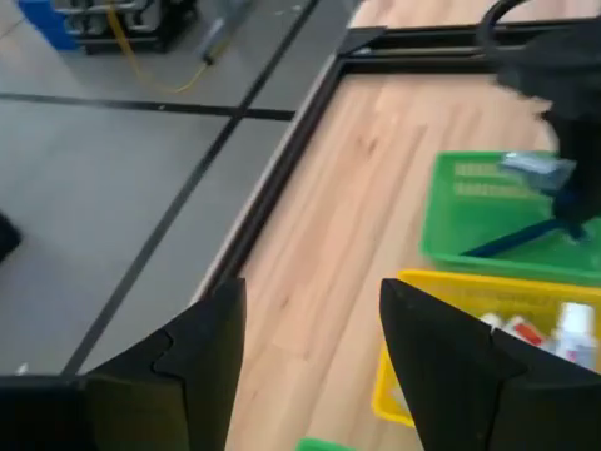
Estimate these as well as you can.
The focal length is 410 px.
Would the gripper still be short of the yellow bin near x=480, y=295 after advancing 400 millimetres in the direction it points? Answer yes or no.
No
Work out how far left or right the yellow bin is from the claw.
143 millimetres to the right or so.
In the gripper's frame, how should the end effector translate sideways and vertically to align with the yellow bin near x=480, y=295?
Shift 143 millimetres to the right and 97 millimetres down.
